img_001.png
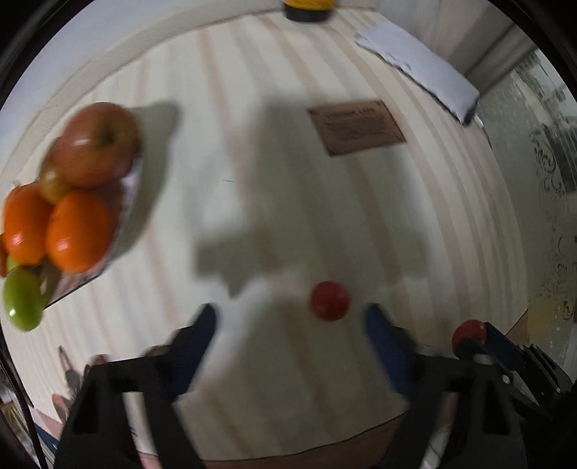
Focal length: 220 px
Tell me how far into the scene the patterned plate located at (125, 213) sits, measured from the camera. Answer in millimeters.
approximately 113 mm
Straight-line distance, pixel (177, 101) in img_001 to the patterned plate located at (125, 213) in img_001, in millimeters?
approximately 114 mm
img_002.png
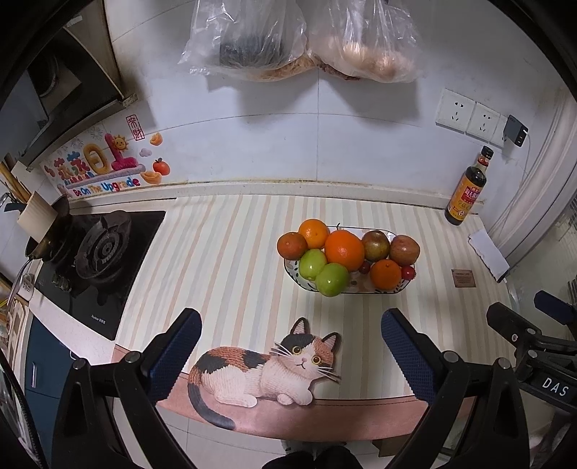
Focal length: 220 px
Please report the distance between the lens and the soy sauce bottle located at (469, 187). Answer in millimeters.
approximately 395 mm
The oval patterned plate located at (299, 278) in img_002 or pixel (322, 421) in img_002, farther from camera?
the oval patterned plate located at (299, 278) in img_002
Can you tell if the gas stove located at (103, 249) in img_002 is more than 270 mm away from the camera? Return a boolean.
true
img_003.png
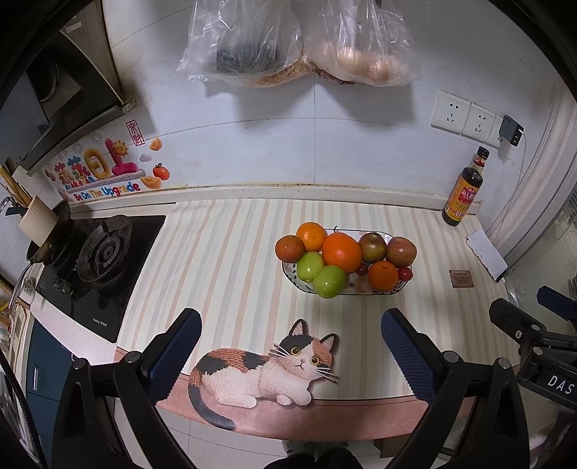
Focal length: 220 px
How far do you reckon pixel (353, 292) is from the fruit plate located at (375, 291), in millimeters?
approximately 44 mm
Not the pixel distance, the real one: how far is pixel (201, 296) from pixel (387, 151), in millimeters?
approximately 526 mm
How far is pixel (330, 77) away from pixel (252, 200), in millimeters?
approximately 383 mm
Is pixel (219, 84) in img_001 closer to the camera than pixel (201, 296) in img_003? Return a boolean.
true
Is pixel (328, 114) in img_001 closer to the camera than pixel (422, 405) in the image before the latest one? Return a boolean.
true
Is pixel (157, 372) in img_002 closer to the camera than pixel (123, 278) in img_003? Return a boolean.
true
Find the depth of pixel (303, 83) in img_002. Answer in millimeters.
approximately 337 mm
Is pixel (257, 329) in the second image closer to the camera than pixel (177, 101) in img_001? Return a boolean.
false
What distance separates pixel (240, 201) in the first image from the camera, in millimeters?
approximately 142 mm
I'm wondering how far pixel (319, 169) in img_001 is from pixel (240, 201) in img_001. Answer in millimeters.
approximately 58 mm
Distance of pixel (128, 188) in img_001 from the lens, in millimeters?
approximately 126 mm
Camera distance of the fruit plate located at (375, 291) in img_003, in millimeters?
approximately 395 mm
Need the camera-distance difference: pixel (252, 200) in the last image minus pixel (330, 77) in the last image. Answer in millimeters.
approximately 300 mm
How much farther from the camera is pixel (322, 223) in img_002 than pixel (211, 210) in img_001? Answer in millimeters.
302 mm
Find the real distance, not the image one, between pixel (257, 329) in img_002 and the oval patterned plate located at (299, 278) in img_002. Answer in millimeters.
approximately 125 mm
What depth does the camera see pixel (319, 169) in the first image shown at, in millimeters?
approximately 145 mm
